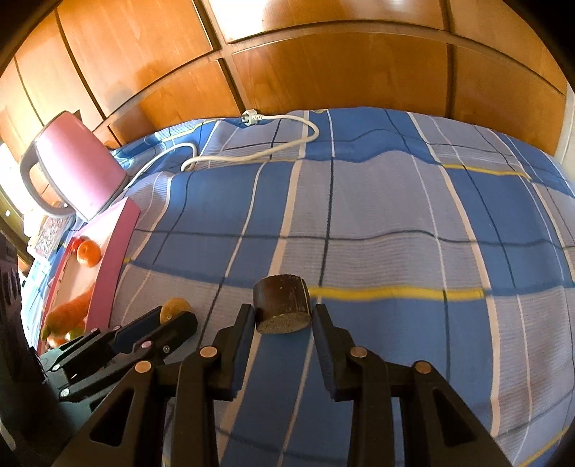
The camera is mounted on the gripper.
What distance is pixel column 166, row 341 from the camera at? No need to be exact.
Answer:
11 centimeters.
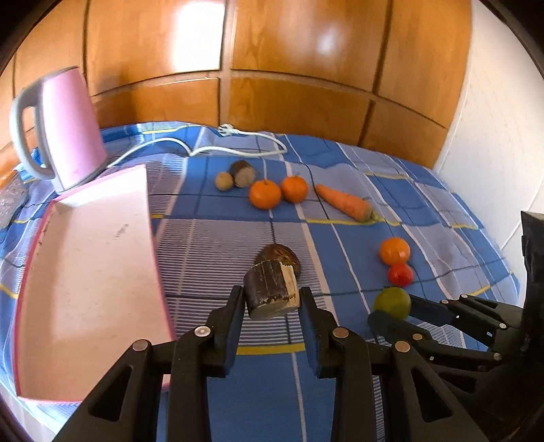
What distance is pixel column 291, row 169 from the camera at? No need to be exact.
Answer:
34 centimeters.
